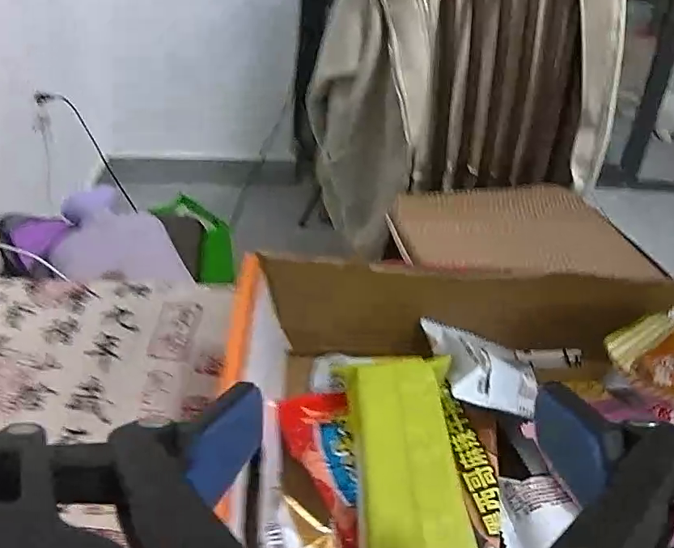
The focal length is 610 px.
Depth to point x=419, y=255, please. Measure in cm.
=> 85.4 centimeters or so.
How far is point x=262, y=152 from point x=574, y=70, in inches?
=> My estimate is 36.2 inches.
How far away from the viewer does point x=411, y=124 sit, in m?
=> It's roughly 0.916 meters from the lens.
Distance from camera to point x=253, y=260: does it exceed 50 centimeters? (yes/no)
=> no
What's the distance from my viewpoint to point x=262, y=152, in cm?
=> About 164.1 centimeters.
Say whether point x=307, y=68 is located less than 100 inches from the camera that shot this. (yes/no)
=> yes
